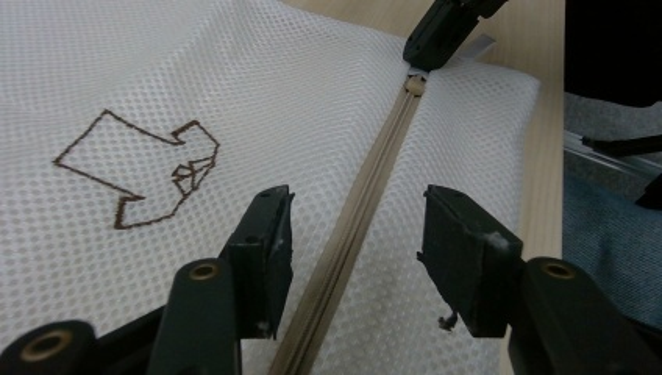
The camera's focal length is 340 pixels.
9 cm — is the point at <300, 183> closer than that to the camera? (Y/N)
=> N
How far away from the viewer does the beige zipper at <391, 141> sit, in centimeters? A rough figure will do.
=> about 18 cm
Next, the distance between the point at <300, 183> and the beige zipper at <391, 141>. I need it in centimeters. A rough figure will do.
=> about 6 cm
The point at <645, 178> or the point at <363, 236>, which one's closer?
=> the point at <363, 236>
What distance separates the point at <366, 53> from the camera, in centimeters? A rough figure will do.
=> about 21 cm
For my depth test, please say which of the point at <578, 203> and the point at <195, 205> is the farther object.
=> the point at <578, 203>
